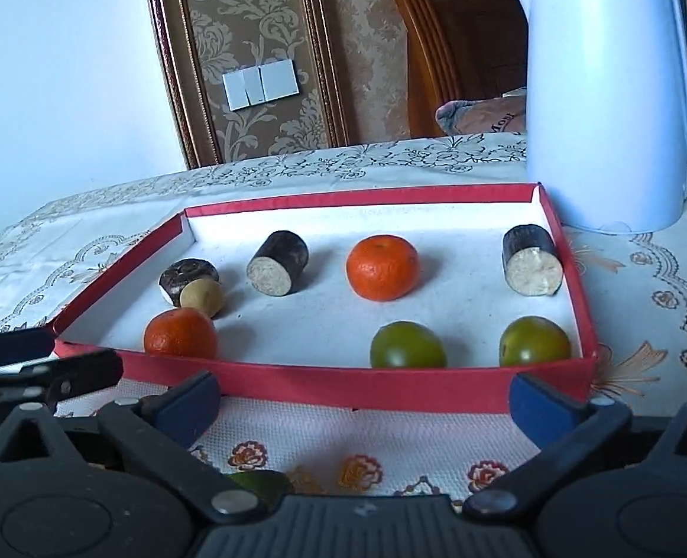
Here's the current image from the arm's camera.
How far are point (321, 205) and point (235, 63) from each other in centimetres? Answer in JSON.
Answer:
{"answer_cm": 73.5}
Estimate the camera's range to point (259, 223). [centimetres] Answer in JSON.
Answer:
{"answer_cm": 37.9}
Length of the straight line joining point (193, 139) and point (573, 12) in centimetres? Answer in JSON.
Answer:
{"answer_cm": 85.4}
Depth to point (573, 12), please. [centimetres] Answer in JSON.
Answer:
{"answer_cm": 24.4}
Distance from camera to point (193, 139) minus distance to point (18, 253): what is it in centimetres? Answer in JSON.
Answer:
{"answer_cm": 38.7}
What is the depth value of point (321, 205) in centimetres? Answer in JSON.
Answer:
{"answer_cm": 35.7}
